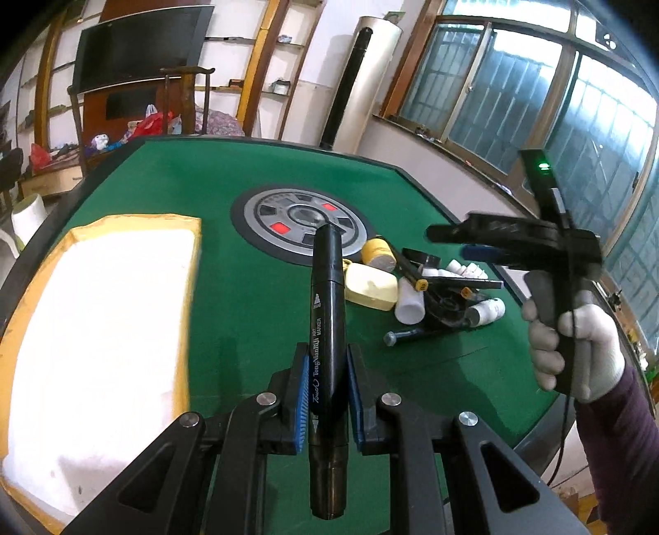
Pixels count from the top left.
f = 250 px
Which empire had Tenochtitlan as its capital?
Tenochtitlan was the capital of the Aztec Empire.
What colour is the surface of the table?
Green
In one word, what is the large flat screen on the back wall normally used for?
Viewing
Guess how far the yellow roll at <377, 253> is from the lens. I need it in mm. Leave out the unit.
302
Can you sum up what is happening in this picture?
A robot gripper holds a pen-like object upright over a table with a white panel and a pile of small items, while a gloved hand holds a black device at the right.
